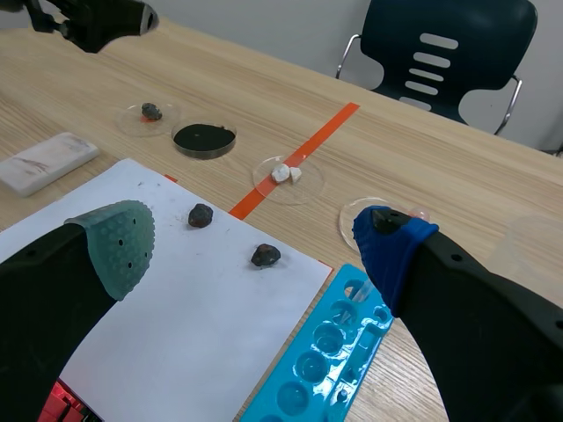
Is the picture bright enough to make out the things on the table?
Yes, the table is well lit and the things on it are easy to see.

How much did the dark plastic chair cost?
The photo can't show its price.

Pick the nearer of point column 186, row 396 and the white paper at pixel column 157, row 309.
I'd say point column 186, row 396.

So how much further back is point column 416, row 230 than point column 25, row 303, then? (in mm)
By about 23 mm.

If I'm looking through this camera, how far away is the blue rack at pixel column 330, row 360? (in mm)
The blue rack at pixel column 330, row 360 sits about 223 mm away.

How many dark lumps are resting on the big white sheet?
There are two dark lumps on the white sheet.

